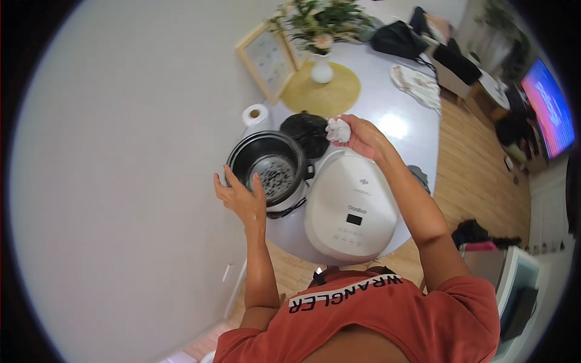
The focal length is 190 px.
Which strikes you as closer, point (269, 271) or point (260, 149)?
point (269, 271)

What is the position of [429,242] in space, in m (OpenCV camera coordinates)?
(0.241, 0.092, 0.264)

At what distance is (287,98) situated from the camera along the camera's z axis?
0.742 m

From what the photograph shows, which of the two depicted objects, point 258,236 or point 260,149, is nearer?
point 258,236

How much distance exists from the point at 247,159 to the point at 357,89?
56.7cm

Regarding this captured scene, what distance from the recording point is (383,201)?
396 mm

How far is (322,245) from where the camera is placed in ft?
1.349

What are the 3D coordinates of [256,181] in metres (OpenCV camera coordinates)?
(-0.083, -0.023, 0.388)

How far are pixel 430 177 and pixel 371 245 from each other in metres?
0.401

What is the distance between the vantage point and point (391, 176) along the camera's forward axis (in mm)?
321

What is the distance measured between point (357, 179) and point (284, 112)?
456mm

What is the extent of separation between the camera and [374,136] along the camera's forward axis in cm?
32.1

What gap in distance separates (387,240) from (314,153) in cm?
36.3

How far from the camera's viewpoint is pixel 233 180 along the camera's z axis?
0.363 metres

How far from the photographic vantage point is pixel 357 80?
2.318 feet

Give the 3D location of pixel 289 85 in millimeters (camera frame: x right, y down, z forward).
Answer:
(-28, -496, 765)

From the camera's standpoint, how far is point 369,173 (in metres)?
0.417

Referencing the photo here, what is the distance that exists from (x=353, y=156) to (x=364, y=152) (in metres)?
0.087

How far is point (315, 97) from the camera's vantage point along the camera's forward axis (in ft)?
2.370

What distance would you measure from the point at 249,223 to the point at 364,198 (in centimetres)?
25.5
